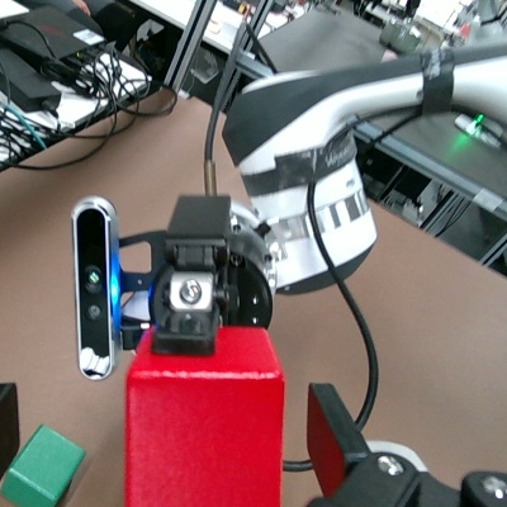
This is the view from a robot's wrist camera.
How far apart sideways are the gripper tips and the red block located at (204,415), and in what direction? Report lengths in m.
Right by 0.014 m

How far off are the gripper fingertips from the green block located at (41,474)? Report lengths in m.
0.336 m

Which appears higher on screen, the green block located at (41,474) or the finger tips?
The finger tips

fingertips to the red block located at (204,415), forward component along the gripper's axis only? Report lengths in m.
0.015 m

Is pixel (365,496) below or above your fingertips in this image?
Below

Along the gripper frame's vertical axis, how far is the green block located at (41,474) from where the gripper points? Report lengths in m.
Down by 0.193 m

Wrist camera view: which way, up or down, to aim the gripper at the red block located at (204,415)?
Down

